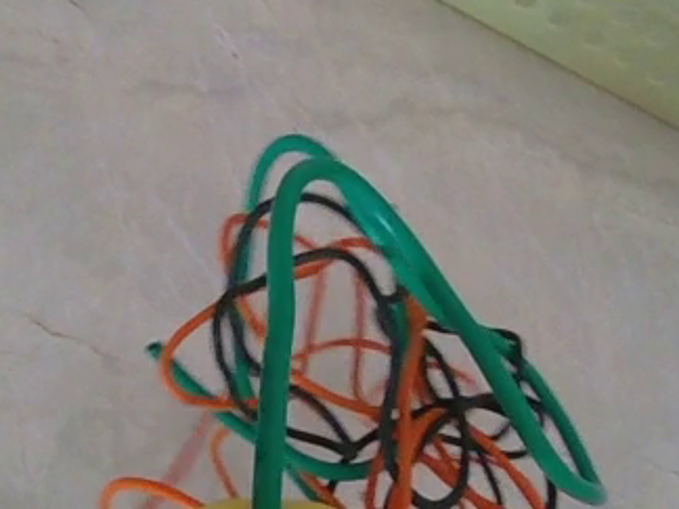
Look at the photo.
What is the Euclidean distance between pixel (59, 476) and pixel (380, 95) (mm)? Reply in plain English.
Between pixel (59, 476) and pixel (380, 95), the distance is 159 millimeters.
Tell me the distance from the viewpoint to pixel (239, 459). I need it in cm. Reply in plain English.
Seen from the camera, pixel (239, 459) lies at a depth of 22.5 centimeters.
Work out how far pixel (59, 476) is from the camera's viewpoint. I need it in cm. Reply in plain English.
In camera coordinates, pixel (59, 476) has a depth of 20.5 centimeters.
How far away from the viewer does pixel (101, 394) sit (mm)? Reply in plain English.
The depth of pixel (101, 394) is 215 millimeters.
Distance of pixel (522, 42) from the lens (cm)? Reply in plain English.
From the viewpoint of this photo, pixel (522, 42) is 30.9 centimeters away.
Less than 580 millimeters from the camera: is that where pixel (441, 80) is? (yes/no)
Yes
